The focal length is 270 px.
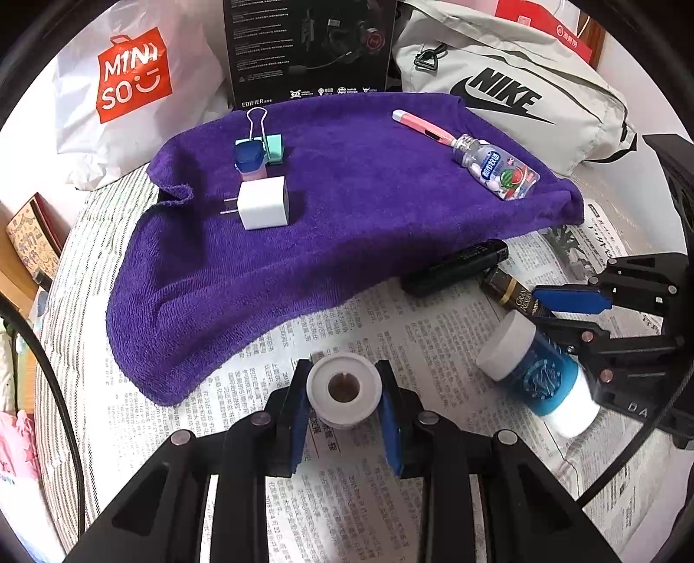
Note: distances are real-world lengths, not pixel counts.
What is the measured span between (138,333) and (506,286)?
7.84 inches

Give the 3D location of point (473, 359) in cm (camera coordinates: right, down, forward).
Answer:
(7.3, 3.3, 13.3)

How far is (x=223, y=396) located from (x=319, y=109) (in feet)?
0.890

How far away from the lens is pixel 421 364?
0.430 feet

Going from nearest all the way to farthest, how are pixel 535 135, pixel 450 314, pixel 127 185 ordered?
pixel 450 314
pixel 127 185
pixel 535 135

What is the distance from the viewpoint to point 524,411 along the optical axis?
11.6 cm

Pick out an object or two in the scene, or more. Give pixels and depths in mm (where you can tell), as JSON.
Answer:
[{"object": "small white tape roll", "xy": [345, 386], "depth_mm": 102}, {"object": "black Edifier box", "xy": [309, 48]}, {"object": "grey Nike bag", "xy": [521, 90]}, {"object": "Miniso bag", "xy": [131, 74]}]

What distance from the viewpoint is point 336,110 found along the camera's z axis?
0.755ft

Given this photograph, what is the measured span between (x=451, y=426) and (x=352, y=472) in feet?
0.190

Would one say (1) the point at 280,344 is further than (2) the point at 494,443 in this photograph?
Yes

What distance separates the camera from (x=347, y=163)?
0.203 meters

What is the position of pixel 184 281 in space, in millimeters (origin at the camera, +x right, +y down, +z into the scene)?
(-79, -10, 116)

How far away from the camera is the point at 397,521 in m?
0.088

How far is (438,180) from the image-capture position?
0.653 feet

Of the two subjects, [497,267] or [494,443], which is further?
[497,267]

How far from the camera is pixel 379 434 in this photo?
11.3 cm

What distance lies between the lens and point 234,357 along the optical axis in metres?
0.129

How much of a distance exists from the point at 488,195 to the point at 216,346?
9.24 inches
